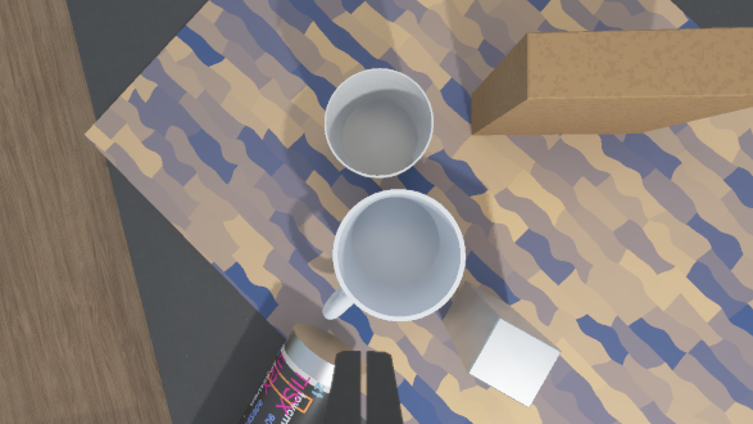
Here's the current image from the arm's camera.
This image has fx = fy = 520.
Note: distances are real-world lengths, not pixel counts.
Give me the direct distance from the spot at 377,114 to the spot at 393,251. 4.3 inches
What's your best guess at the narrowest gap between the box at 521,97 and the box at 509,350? 4.6 inches
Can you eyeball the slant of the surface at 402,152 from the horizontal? 0 deg
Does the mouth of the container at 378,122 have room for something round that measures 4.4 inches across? Nope
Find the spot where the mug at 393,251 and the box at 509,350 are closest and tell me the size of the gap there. 0.9 inches
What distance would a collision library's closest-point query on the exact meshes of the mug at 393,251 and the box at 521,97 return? 2.5 inches
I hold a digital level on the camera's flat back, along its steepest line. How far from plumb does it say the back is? 88 deg
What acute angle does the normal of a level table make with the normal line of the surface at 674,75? 0 deg
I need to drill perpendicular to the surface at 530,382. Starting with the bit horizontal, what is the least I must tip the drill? 90 deg
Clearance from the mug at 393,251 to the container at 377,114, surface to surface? 0.3 inches
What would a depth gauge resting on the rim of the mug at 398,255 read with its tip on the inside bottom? 3.8 inches
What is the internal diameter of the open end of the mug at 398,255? 3.0 inches
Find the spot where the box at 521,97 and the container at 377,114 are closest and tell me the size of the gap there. 1.6 inches
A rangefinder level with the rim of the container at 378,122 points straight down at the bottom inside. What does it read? 3.6 inches
